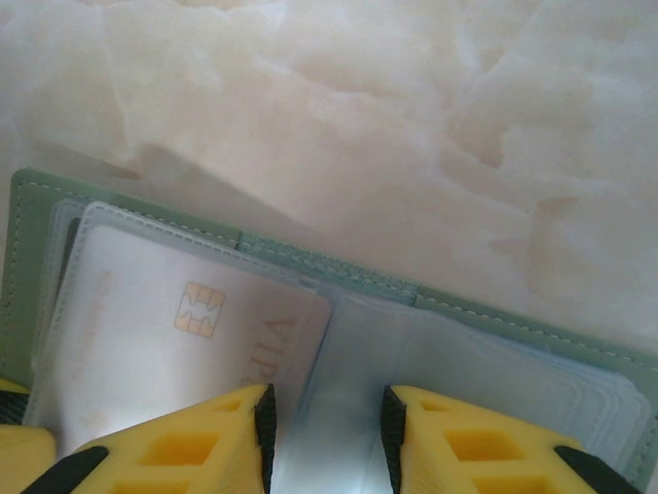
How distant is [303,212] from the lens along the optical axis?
0.314 ft

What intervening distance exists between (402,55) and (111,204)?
80 mm

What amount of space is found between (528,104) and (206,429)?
0.091 meters

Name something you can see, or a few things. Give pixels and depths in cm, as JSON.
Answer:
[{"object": "pale card", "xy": [186, 320], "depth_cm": 9.6}]

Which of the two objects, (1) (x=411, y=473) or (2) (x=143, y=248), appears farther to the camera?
(2) (x=143, y=248)

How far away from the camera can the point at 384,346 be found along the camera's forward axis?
3.60 inches

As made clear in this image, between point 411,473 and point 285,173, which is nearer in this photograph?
point 411,473

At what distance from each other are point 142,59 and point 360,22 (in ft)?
0.175

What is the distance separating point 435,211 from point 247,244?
1.77 inches

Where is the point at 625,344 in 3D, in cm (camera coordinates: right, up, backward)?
(6.5, -2.0, -8.8)

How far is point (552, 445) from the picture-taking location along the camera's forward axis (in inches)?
2.50

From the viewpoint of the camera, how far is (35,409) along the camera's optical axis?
0.106 metres

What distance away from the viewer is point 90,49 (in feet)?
0.327

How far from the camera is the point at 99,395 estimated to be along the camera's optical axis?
101 mm

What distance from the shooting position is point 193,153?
3.87 inches

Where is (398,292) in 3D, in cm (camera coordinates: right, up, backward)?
(1.6, -1.0, -9.4)

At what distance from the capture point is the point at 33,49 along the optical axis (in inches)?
4.01

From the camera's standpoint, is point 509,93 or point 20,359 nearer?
point 509,93
